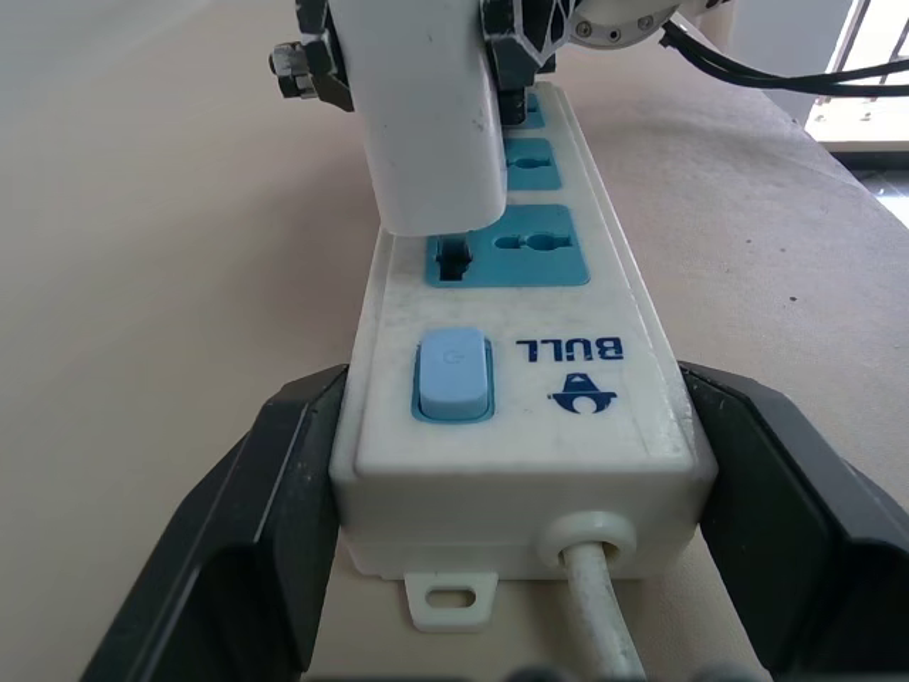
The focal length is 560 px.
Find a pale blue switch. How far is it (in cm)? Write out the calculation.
Pixel: (452, 375)
Opposite edges: (415, 375), (492, 375)
Size in the image = 492 - 415 = 77 px
Physical size ≈ 1.2 cm
Distance from the camera = focal length * physical size / size in the image = 560 * 1.2 / 77 = 8.7 cm
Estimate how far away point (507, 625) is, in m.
0.10
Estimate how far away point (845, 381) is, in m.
0.14
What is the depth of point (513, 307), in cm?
10.4
